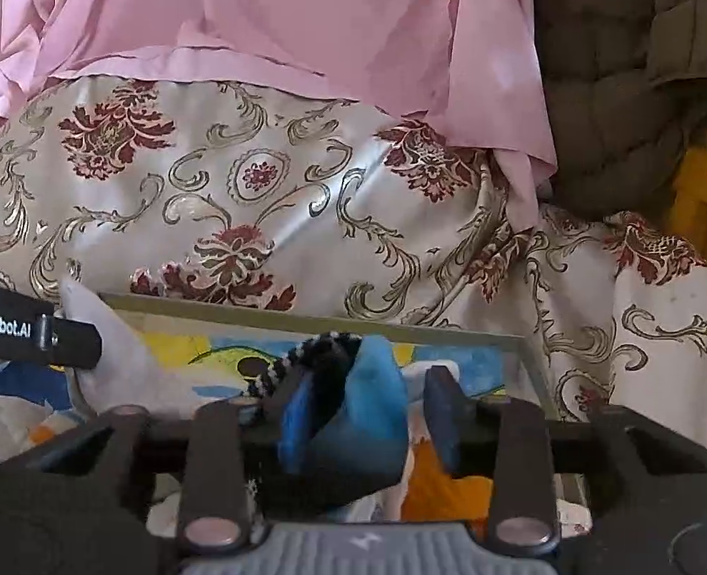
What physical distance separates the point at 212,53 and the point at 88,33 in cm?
35.2

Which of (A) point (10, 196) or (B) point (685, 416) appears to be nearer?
(B) point (685, 416)

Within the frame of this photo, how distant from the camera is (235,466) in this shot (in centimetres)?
7.4

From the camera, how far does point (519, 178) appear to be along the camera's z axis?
584 millimetres

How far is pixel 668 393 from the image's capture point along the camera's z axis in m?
0.270

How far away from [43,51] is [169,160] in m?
0.506

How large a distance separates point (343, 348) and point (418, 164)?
44.2 cm

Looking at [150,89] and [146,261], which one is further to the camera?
[150,89]

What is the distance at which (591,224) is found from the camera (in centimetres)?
58.2

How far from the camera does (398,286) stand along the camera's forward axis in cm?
46.8

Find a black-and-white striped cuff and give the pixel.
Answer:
(305,353)

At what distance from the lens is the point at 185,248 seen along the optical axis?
457mm

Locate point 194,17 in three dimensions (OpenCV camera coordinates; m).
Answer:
(-0.279, -0.461, 0.801)

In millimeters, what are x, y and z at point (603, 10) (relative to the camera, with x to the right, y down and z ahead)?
(313, -343, 545)

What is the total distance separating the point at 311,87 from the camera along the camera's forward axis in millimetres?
669

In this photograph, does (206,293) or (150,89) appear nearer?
(206,293)

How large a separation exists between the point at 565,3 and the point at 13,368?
0.712 metres

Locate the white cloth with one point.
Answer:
[113, 347]

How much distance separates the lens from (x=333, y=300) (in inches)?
17.96
